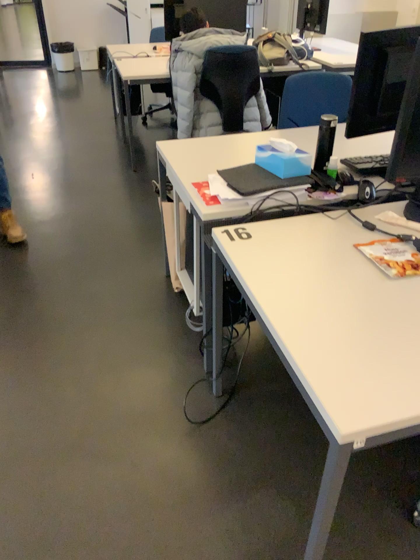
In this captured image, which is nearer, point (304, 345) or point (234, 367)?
point (304, 345)

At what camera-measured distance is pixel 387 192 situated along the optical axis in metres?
1.66

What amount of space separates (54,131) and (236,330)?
3746mm

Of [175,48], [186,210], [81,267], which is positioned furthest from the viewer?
[175,48]

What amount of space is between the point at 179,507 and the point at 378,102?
1497 millimetres

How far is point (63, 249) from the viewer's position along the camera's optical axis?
281 centimetres

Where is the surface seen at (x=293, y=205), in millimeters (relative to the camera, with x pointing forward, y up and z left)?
(1570, 229, -282)

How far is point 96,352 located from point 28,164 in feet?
8.37

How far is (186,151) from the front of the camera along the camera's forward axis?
6.76 feet

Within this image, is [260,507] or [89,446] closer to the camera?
[260,507]

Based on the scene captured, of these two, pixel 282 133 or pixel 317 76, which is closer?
pixel 282 133

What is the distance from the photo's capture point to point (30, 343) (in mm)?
2096

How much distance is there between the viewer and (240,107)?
3299 millimetres

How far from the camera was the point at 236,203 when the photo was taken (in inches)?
61.0

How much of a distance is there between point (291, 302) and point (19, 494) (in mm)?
1088

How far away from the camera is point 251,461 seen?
1.59 metres

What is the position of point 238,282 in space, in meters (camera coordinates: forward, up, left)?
(1.22, -0.02, -0.08)

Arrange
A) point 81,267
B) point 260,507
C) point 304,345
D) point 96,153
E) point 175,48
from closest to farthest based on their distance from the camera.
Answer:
point 304,345 → point 260,507 → point 81,267 → point 175,48 → point 96,153

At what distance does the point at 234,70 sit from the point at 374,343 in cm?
270

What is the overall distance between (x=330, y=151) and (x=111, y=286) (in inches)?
51.9

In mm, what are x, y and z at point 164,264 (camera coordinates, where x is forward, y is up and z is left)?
(2637, 52, 254)

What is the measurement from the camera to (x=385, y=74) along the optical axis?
1585 millimetres

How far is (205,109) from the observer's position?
346 cm
